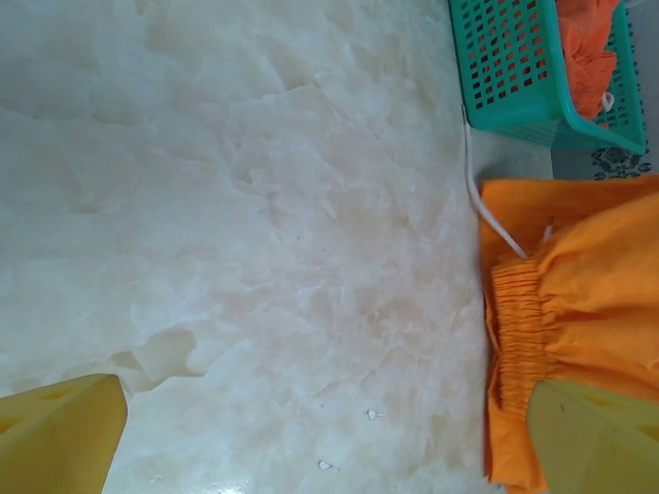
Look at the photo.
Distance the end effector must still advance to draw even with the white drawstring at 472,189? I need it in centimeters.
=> 33.4 cm.
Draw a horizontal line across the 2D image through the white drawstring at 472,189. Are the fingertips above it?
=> No.
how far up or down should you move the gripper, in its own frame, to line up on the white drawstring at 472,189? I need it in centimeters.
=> 5.5 cm down.
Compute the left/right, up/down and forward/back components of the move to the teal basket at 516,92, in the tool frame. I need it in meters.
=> 0.177 m to the right, 0.040 m up, 0.332 m forward.
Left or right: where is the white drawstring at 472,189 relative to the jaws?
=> Right.
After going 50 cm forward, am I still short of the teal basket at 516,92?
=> No.
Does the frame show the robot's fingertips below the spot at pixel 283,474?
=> No.
